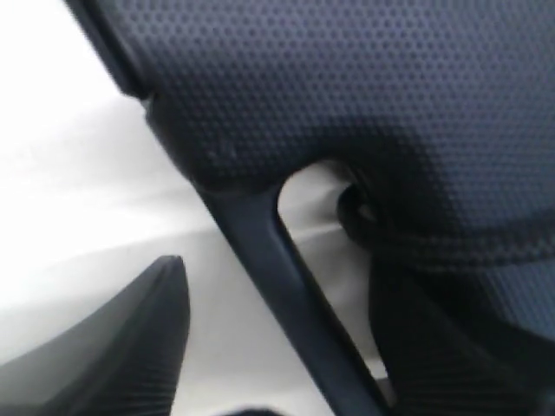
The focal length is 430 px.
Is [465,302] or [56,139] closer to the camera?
[465,302]

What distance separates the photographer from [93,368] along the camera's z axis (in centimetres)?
6.5

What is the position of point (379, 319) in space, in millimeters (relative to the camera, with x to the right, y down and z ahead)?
(27, 34, 112)

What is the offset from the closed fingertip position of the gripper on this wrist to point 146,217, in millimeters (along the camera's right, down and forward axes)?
(-44, -22, 22)

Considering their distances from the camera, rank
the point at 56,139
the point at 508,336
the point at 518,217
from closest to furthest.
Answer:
the point at 508,336, the point at 518,217, the point at 56,139

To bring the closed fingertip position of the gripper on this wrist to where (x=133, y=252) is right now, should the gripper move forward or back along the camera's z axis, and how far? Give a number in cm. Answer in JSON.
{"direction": "forward", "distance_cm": 2.4}

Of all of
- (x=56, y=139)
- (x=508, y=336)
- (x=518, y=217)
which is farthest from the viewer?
(x=56, y=139)

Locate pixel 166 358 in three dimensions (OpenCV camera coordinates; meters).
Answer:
(-0.025, 0.039, 0.099)

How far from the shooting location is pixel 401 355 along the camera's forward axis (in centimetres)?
9.7

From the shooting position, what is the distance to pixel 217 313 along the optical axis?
152 mm

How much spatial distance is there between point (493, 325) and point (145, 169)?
0.344 feet

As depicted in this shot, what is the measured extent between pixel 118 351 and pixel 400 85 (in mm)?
70

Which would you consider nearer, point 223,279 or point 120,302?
point 120,302

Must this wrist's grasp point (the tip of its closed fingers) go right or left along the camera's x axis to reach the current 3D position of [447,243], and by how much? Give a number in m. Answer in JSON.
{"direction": "right", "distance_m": 0.035}

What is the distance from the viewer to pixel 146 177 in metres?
0.138

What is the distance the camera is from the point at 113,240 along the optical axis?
0.142 metres

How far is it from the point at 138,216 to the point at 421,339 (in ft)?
0.314

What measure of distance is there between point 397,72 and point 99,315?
0.245 feet

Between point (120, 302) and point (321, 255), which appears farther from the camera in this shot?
point (321, 255)

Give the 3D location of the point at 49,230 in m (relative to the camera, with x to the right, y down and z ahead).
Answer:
(-0.071, 0.013, 0.136)

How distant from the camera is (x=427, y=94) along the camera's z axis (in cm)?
8.3

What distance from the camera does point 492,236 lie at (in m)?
0.090

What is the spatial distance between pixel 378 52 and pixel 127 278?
0.108 metres

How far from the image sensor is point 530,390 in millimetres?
51

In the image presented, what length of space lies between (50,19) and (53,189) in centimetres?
5.0

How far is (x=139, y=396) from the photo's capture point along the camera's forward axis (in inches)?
3.22

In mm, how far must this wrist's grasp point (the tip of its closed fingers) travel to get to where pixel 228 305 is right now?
38
